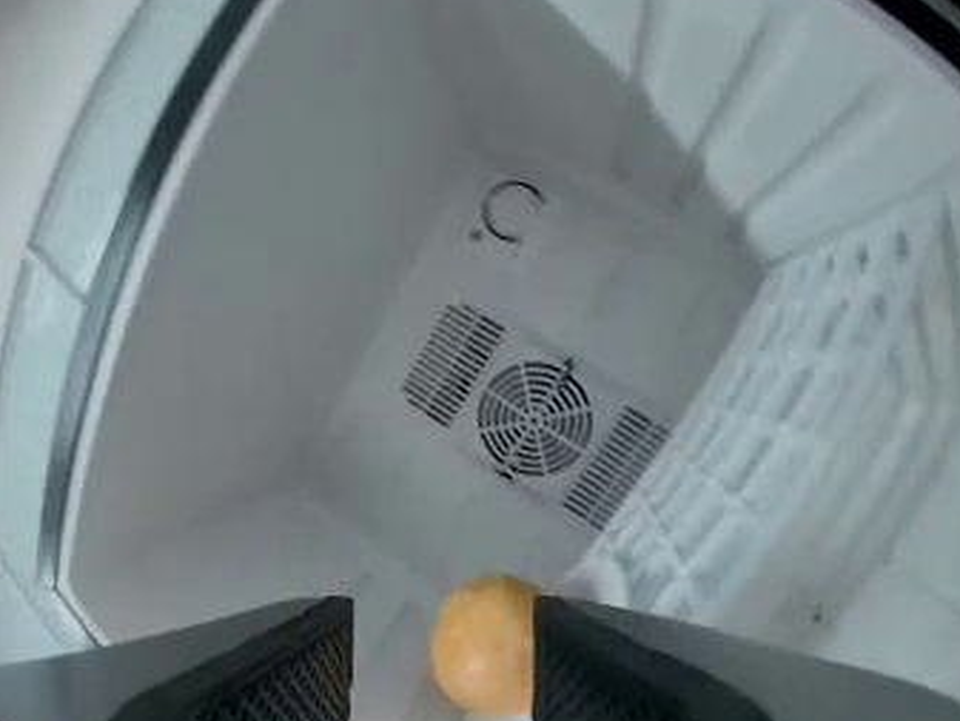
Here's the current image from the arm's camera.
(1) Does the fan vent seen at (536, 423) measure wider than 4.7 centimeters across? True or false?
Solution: True.
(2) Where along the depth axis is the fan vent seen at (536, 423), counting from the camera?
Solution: 30.0 centimeters.
